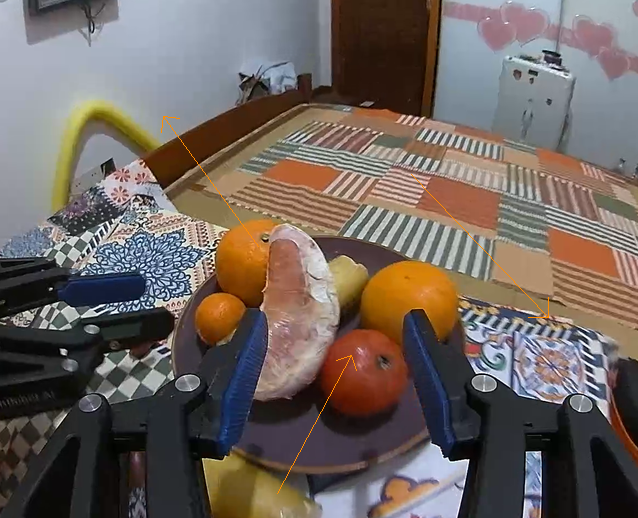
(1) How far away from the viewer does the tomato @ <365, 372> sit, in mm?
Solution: 164
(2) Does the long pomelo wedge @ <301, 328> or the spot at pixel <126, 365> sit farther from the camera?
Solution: spot at pixel <126, 365>
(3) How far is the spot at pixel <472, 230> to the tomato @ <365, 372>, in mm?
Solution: 567
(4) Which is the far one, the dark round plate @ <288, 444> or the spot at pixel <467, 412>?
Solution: dark round plate @ <288, 444>
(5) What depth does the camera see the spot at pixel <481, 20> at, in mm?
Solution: 1380
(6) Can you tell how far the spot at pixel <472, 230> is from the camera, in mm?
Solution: 639
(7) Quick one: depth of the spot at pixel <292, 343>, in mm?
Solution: 180
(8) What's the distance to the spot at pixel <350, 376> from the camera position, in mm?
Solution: 166
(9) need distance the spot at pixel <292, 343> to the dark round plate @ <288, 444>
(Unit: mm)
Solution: 58
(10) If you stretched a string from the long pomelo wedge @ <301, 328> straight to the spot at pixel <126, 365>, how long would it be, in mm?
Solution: 150
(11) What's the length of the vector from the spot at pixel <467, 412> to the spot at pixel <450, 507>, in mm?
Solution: 133
